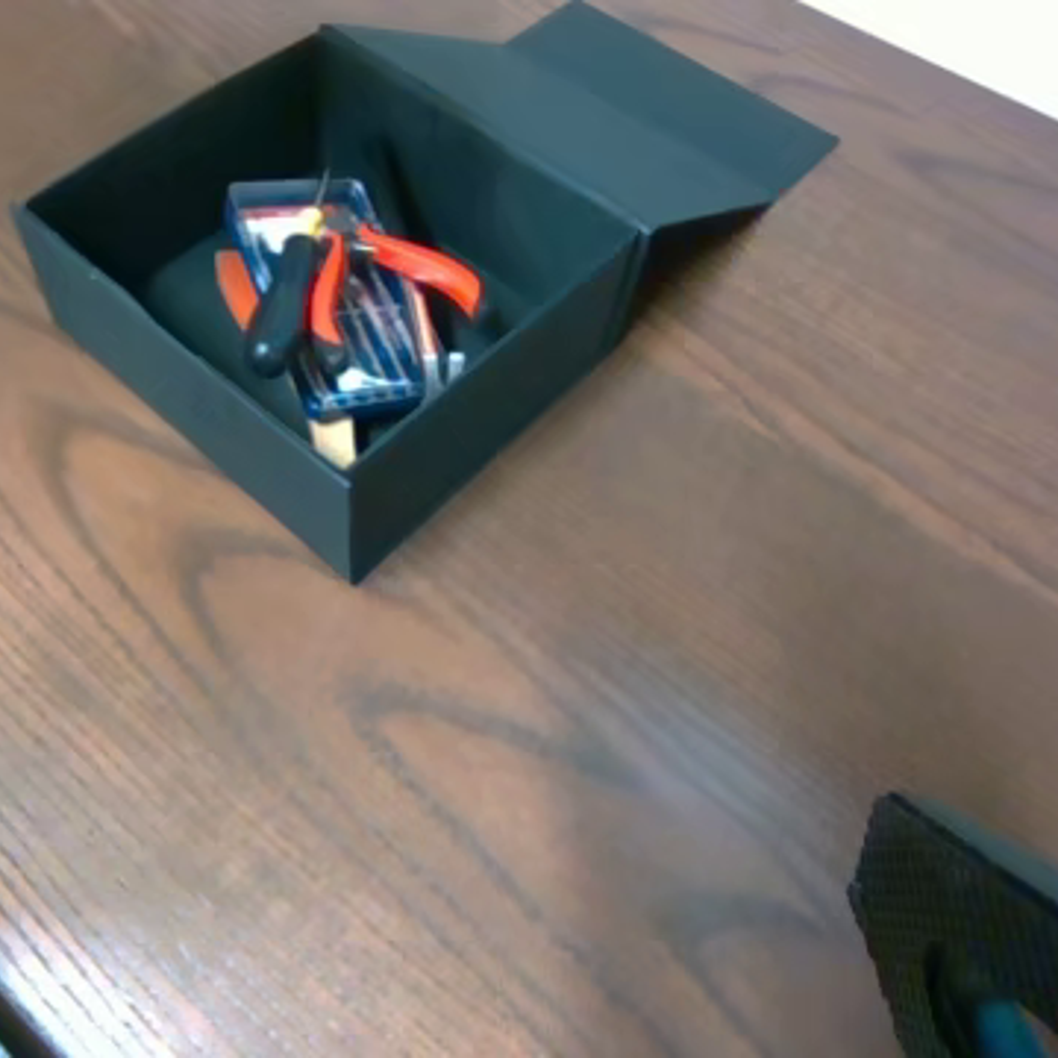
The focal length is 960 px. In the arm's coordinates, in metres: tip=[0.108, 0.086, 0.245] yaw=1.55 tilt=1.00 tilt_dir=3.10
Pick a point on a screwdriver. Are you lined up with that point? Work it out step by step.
Screwdriver: pixel (274, 333)
Where the gripper would land, going straight down: (367, 1053)
Gap right in the image: about -0.042 m
Gap up in the image: about 0.250 m
Image right, in the arm's axes = (cos(yaw), sin(yaw)) = (cos(1.55), sin(1.55)) = (0.021, 1.000)
Image up, in the arm's axes = (-sin(yaw), cos(yaw)) = (-1.000, 0.021)
Move = gap right * image right + gap up * image up = -0.042 * (0.021, 1.000) + 0.250 * (-1.000, 0.021) = (-0.251, -0.037) m
New position = tip + move = (0.108, 0.086) + (-0.251, -0.037) = (-0.143, 0.049) m
Distance to move = sqrt((-0.251)^2 + (-0.037)^2) = 0.254 m
Lined up (within 0.02 m)? 0.254 >= 0.02, so no
